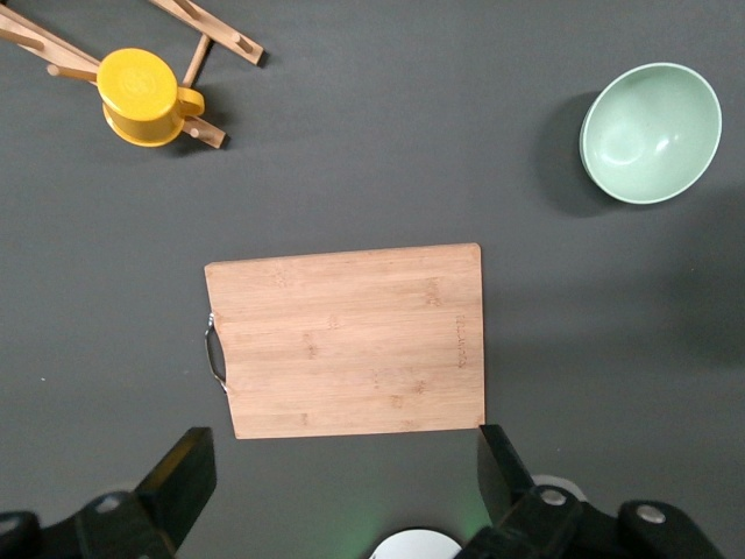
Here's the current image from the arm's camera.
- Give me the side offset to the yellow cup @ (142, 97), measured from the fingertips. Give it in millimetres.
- 206 millimetres left
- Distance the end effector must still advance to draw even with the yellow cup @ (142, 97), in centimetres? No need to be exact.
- approx. 27 centimetres
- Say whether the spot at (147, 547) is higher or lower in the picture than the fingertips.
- lower
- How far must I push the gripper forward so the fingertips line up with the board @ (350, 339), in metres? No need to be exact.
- approx. 0.39 metres
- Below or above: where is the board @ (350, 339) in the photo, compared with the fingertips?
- above
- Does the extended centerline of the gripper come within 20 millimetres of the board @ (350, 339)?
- nope
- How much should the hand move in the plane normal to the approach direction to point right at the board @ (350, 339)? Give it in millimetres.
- 21 millimetres left, then 40 millimetres down
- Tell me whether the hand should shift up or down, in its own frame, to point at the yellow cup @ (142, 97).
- up
